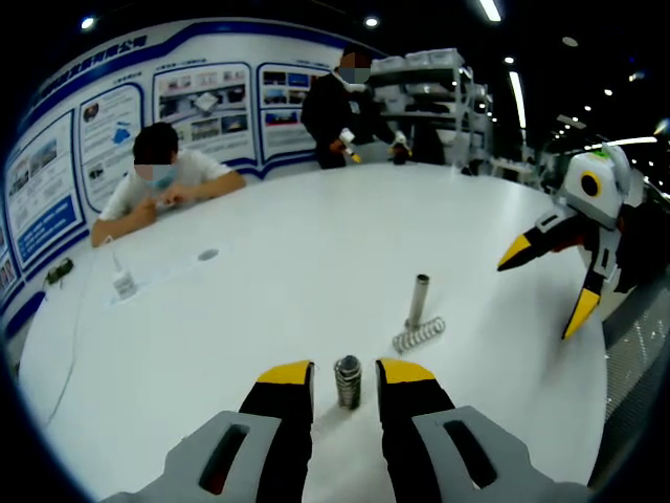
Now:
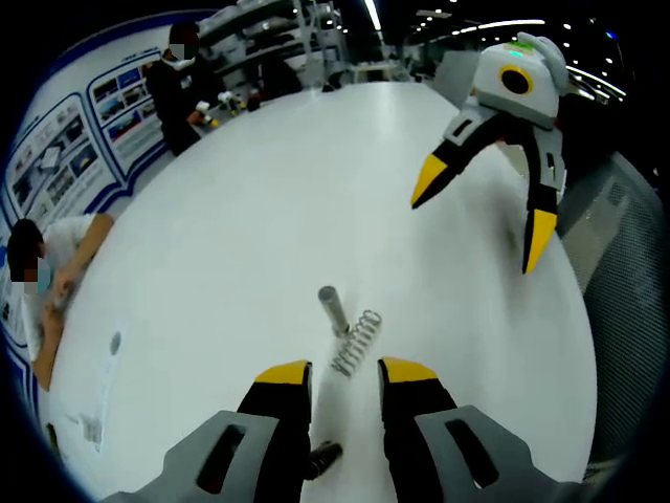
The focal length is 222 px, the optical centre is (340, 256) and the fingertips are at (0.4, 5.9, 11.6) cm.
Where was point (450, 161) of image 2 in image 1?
[534, 243]
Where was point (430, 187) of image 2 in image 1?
[514, 257]
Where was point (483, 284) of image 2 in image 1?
[531, 348]
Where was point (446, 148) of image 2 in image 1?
[533, 232]
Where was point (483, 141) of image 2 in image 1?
[563, 236]
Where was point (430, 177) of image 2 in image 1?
[516, 250]
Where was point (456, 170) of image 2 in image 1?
[537, 252]
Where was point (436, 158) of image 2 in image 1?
[524, 238]
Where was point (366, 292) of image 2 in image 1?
[442, 310]
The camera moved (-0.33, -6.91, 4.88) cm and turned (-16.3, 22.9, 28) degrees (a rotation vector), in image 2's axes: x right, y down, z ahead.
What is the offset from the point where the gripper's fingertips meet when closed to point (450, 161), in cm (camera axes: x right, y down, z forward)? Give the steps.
Same point in image 1: (534, 243)
Lens distortion: too large to triangulate
Depth ≈ 15.5 cm
Right of the camera ≈ 9.0 cm
Down from the camera ≈ -7.8 cm
Offset = (right, down, depth) − fingertips = (9.0, -7.8, 15.5) − (0.4, 5.9, 11.6) = (8.6, -13.7, 3.9) cm
Would closing now pinch that exact spot? no
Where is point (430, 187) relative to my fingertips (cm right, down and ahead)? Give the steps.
Same point in image 1: (514, 257)
Lens distortion: too large to triangulate
Depth ≈ 16.7 cm
Right of the camera ≈ 7.4 cm
Down from the camera ≈ -5.7 cm
Offset = (right, down, depth) − fingertips = (7.4, -5.7, 16.7) − (0.4, 5.9, 11.6) = (7.0, -11.6, 5.1) cm
Would closing now pinch that exact spot? no
